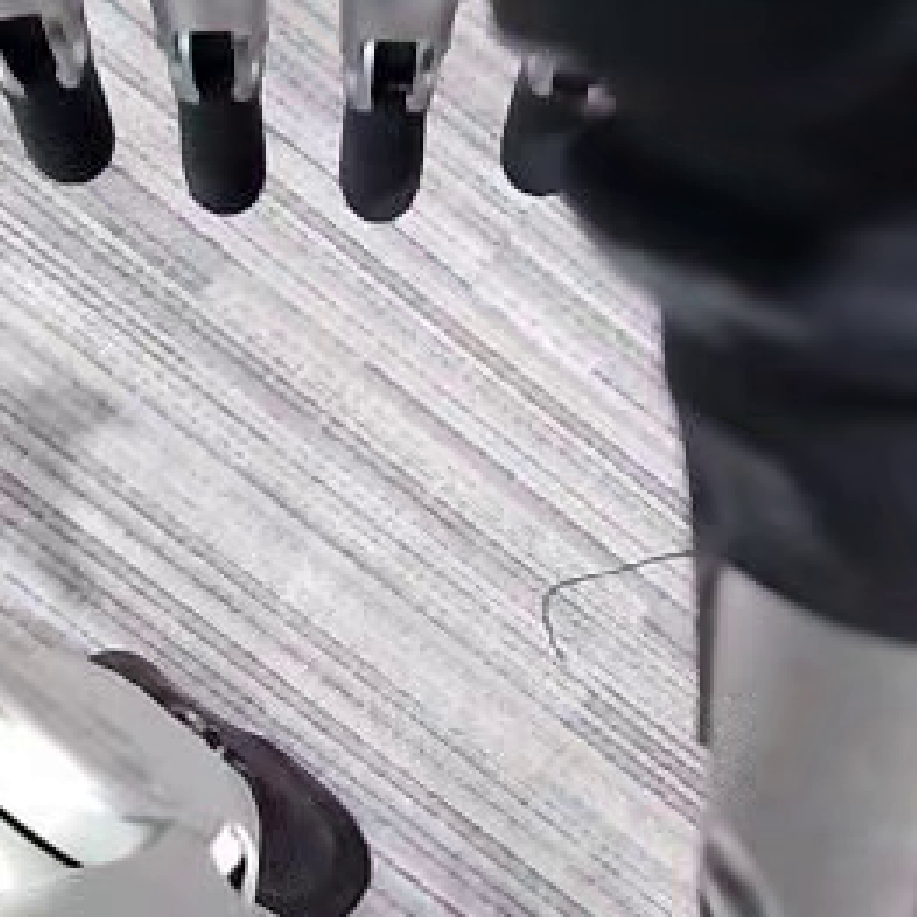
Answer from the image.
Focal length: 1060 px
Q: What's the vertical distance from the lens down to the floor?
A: 0.579 metres
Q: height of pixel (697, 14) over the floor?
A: 0.529 metres
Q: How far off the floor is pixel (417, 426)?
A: 0.000 metres
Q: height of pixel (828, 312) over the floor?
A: 0.525 metres
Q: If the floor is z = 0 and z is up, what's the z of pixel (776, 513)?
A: 0.514 metres
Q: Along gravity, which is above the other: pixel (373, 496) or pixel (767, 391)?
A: Pixel (767, 391)
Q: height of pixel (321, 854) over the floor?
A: 0.019 metres
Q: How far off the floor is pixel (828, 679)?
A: 0.508 metres
